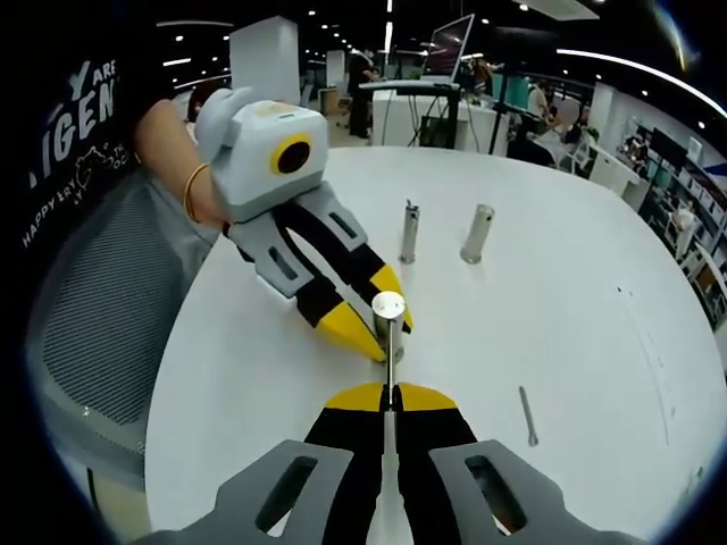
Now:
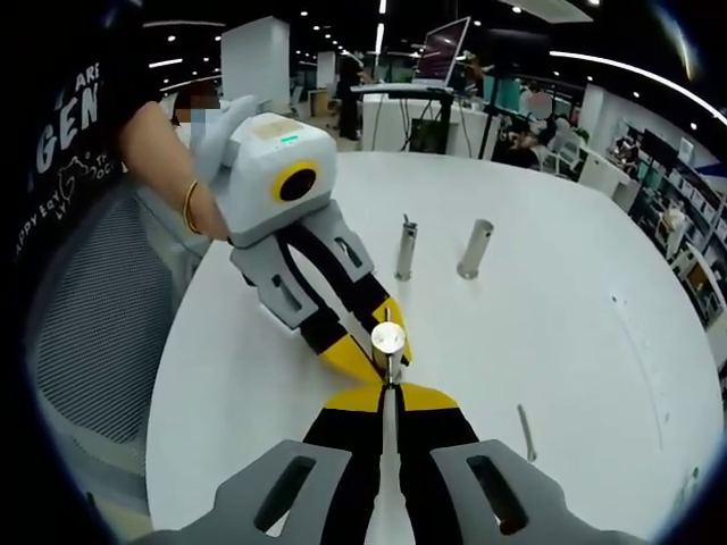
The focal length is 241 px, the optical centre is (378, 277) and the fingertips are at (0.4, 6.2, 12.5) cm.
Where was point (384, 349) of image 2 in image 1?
[385, 315]
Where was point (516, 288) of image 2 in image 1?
[519, 274]
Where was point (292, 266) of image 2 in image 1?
[288, 239]
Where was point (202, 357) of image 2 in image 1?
[207, 340]
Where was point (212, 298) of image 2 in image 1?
[219, 284]
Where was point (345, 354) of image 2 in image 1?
[343, 321]
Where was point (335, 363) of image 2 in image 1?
[332, 329]
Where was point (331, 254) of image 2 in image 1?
[326, 228]
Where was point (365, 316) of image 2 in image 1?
[363, 286]
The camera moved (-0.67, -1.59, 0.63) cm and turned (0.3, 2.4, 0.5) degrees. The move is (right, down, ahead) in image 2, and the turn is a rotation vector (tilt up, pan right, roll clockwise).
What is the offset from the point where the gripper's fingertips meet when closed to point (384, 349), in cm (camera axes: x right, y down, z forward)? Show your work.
Match in image 1: (385, 315)
Lens distortion: small
With the camera's turn undone = (385, 315) rotated by (-0.3, -2.4, -0.5) degrees = (375, 316)
Shift in y = 316 - 349 = -33 px
Pixels from centre = 316 - 277 = 39 px
Depth = (focal length * move down - pixels from centre * move ahead) / shift = (241 * (-1.59) - 39 * 0.63) / (-33) = (-383.19 - 24.57) / (-33) = -407.76 / (-33) = 12.4 cm
Right of the camera = (x - centre x) * depth / focal length = (384 - 378) * 12.4 / 241 = 0.3 cm
Down from the camera = (y - centre y) * depth / focal length = (349 - 277) * 12.4 / 241 = 3.7 cm
From the fingertips = (right, down, depth) - fingertips = (0.3, 3.7, 12.4) - (0.4, 6.2, 12.5) = (-0.1, -2.5, -0.1) cm
Would the fingertips close on that exact spot? no
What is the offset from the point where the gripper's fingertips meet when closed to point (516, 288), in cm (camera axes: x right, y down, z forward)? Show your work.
Match in image 1: (519, 274)
Lens distortion: too large to triangulate
Estimated depth: about 24.1 cm
Right of the camera: about 15.6 cm
Down from the camera: about 1.3 cm
From the fingertips = (right, down, depth) - fingertips = (15.6, 1.3, 24.1) - (0.4, 6.2, 12.5) = (15.2, -4.9, 11.6) cm
Would the fingertips close on that exact spot? no
